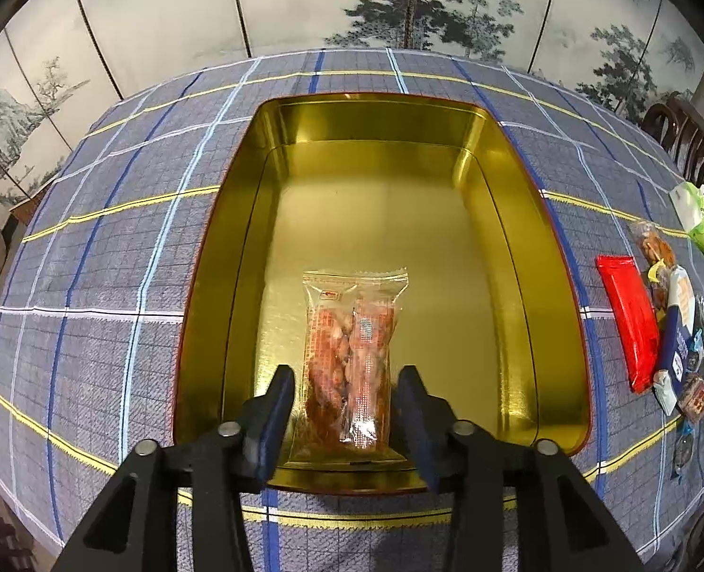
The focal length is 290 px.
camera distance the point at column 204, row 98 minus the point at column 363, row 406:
17.3 cm
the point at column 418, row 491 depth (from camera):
7.9 cm
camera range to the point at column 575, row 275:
16.8 cm
